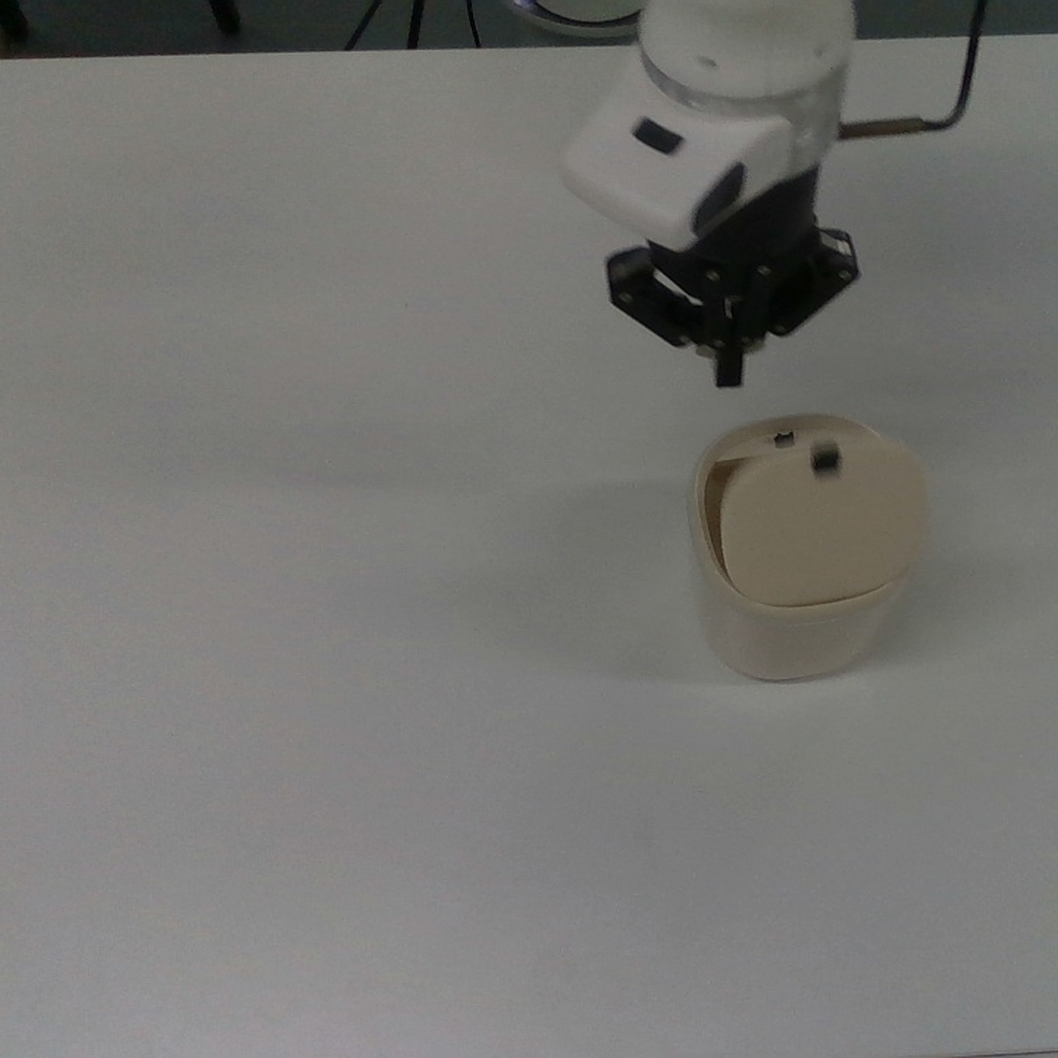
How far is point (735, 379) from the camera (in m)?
0.715
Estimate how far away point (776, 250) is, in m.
0.599
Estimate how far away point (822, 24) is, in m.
0.501
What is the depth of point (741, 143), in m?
0.514
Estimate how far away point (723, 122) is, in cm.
51.5
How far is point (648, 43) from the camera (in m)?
0.522
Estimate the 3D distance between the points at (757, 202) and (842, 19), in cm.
8.6
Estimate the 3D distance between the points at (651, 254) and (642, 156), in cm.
11.3
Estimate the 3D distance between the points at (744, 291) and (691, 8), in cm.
18.5
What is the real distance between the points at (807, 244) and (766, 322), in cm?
6.1
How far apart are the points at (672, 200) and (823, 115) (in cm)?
8.0
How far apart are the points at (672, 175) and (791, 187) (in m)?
0.078
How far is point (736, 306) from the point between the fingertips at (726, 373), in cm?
4.7
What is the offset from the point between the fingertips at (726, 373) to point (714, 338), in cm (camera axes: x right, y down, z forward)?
-0.7, -1.3, -4.7
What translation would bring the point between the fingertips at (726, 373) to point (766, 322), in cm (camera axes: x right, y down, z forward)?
2.0, -2.2, -4.4
